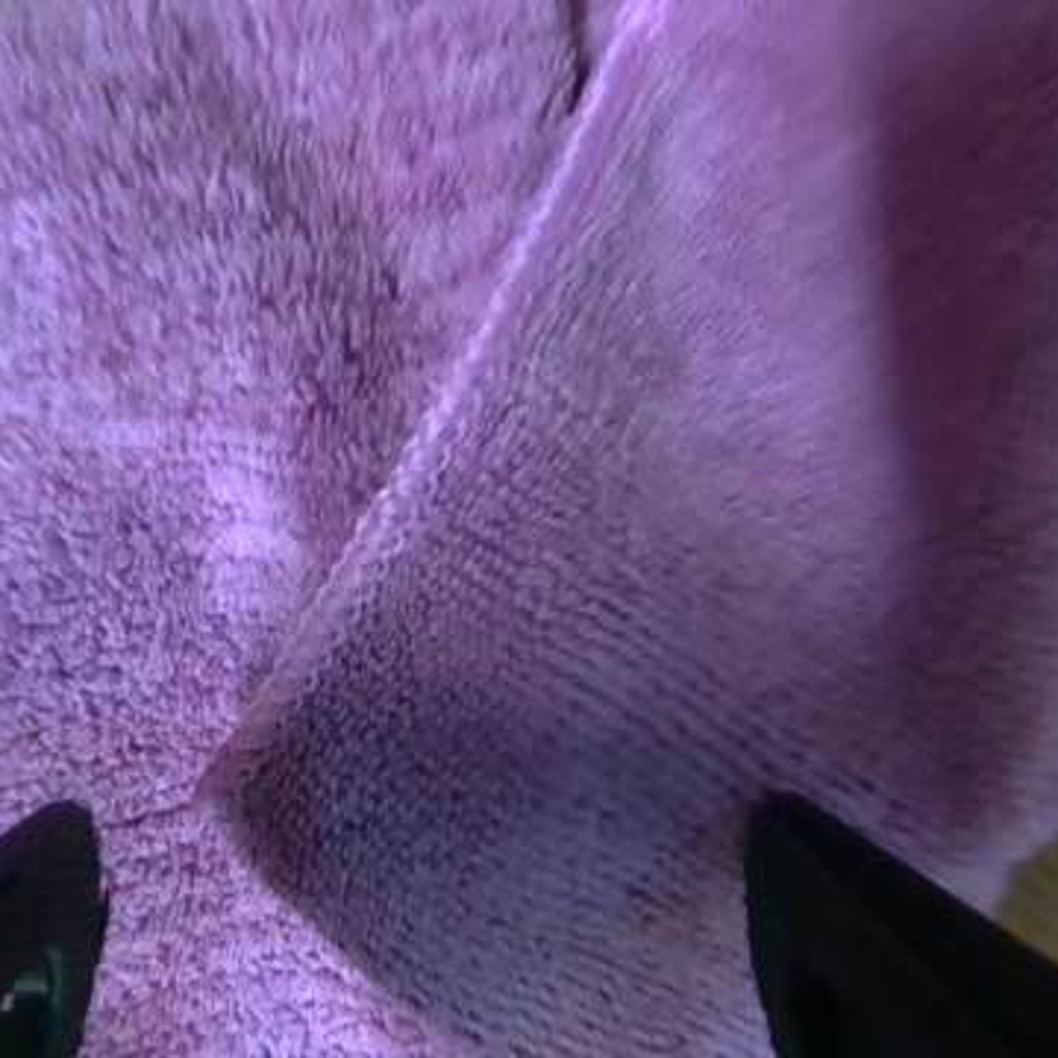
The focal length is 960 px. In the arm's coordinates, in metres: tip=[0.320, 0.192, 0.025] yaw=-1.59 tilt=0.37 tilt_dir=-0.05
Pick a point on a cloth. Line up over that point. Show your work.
Cloth: pixel (789, 415)
Where the gripper would land: (403, 828)
Gap right in the picture: about 0.043 m
Gap up in the picture: about 0.047 m
Picture right, in the arm's axes = (cos(yaw), sin(yaw)) = (cos(-1.59), sin(-1.59)) = (-0.019, -1.000)
Picture up, in the arm's axes = (-sin(yaw), cos(yaw)) = (1.000, -0.019)
Move = gap right * picture right + gap up * picture up = 0.043 * (-0.019, -1.000) + 0.047 * (1.000, -0.019) = (0.046, -0.044) m
Target = tip + move = (0.320, 0.192) + (0.046, -0.044) = (0.366, 0.148) m
Distance to move = sqrt(0.046^2 + (-0.044)^2) = 0.064 m
Lined up already (within 0.02 m)? 0.064 >= 0.02, so no
